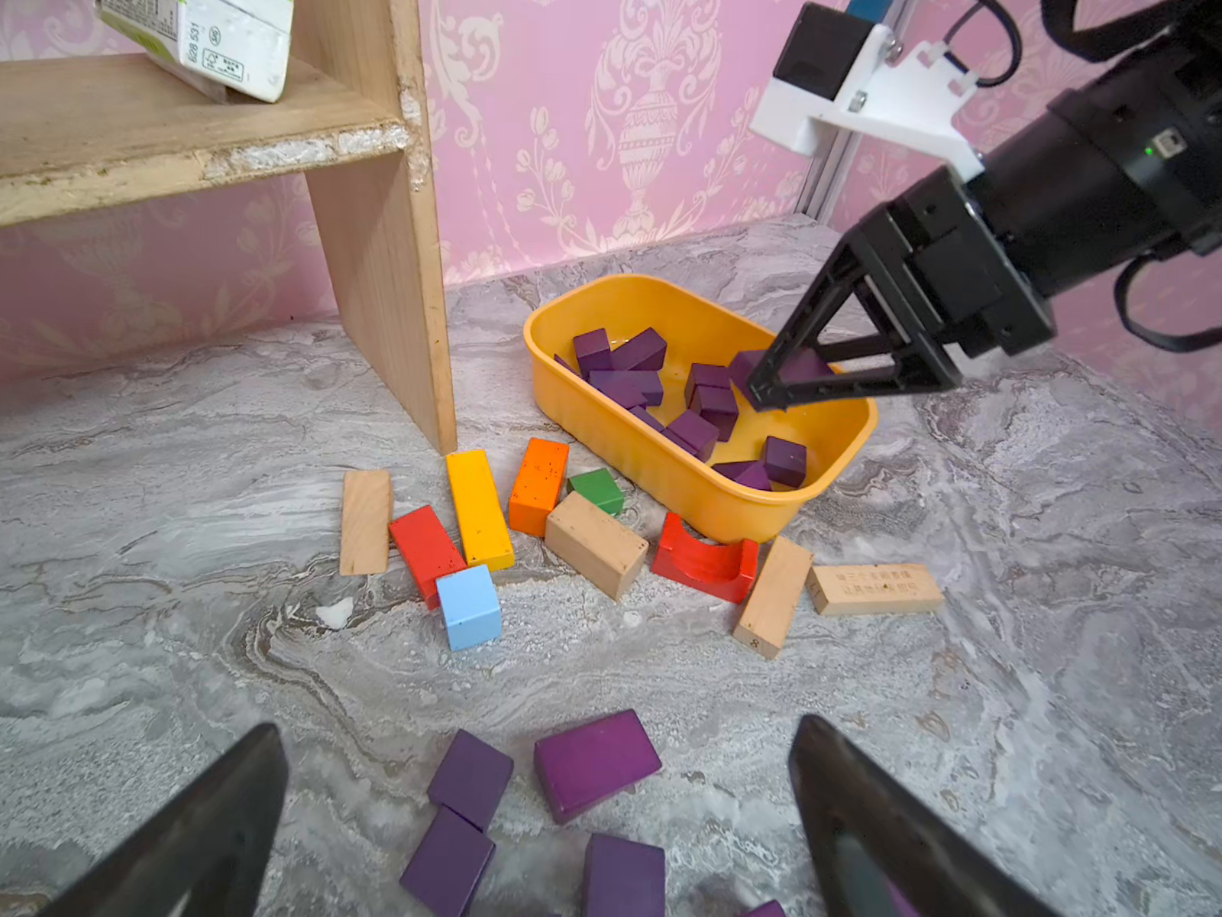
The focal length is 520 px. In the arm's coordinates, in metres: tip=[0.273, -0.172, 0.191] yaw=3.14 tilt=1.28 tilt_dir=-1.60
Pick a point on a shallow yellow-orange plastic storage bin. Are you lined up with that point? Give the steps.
Shallow yellow-orange plastic storage bin: at (625, 303)
Where the gripper would land if it went straight down: (513, 903)
Offset right in the image ≈ 0.089 m
Offset up in the image ≈ 0.396 m
Image right, in the arm's axes = (cos(yaw), sin(yaw)) = (cos(3.14), sin(3.14)) = (-1.000, 0.002)
Image up, in the arm's axes = (-sin(yaw), cos(yaw)) = (-0.002, -1.000)
Move = offset right × image right + offset up × image up = 0.089 × (-1.000, 0.002) + 0.396 × (-0.002, -1.000) = (-0.090, -0.396) m
Target = tip + move = (0.273, -0.172) + (-0.090, -0.396) = (0.183, -0.568) m
Length of the move = √((-0.090)² + (-0.396)²) = 0.406 m
Lined up (within 0.02 m)? 0.406 ≥ 0.02, so no
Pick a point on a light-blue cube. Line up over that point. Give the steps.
Light-blue cube: at (467, 590)
Where the gripper would land if it went straight down: (513, 903)
Offset right in the image ≈ -0.030 m
Offset up in the image ≈ 0.124 m
Image right, in the arm's axes = (cos(yaw), sin(yaw)) = (cos(3.14), sin(3.14)) = (-1.000, 0.002)
Image up, in the arm's axes = (-sin(yaw), cos(yaw)) = (-0.002, -1.000)
Move = offset right × image right + offset up × image up = -0.030 × (-1.000, 0.002) + 0.124 × (-0.002, -1.000) = (0.030, -0.124) m
Target = tip + move = (0.273, -0.172) + (0.030, -0.124) = (0.303, -0.296) m
Length of the move = √(0.030² + (-0.124)²) = 0.128 m
Lined up to begin with (within 0.02 m)? 0.128 ≥ 0.02, so no
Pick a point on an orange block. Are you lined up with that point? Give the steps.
Orange block: at (543, 469)
Where the gripper would land if it went straight down: (513, 903)
Offset right in the image ≈ 0.013 m
Offset up in the image ≈ 0.211 m
Image right, in the arm's axes = (cos(yaw), sin(yaw)) = (cos(3.14), sin(3.14)) = (-1.000, 0.002)
Image up, in the arm's axes = (-sin(yaw), cos(yaw)) = (-0.002, -1.000)
Move = offset right × image right + offset up × image up = 0.013 × (-1.000, 0.002) + 0.211 × (-0.002, -1.000) = (-0.013, -0.211) m
Target = tip + move = (0.273, -0.172) + (-0.013, -0.211) = (0.260, -0.383) m
Length of the move = √((-0.013)² + (-0.211)²) = 0.211 m
Lined up (within 0.02 m)? 0.211 ≥ 0.02, so no
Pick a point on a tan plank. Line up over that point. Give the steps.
Tan plank: at (762, 628)
Where the gripper would land if it went straight down: (513, 903)
Offset right in the image ≈ 0.139 m
Offset up in the image ≈ 0.112 m
Image right, in the arm's axes = (cos(yaw), sin(yaw)) = (cos(3.14), sin(3.14)) = (-1.000, 0.002)
Image up, in the arm's axes = (-sin(yaw), cos(yaw)) = (-0.002, -1.000)
Move = offset right × image right + offset up × image up = 0.139 × (-1.000, 0.002) + 0.112 × (-0.002, -1.000) = (-0.139, -0.112) m
Target = tip + move = (0.273, -0.172) + (-0.139, -0.112) = (0.134, -0.284) m
Length of the move = √((-0.139)² + (-0.112)²) = 0.179 m
Lined up to begin with (within 0.02 m)? 0.179 ≥ 0.02, so no
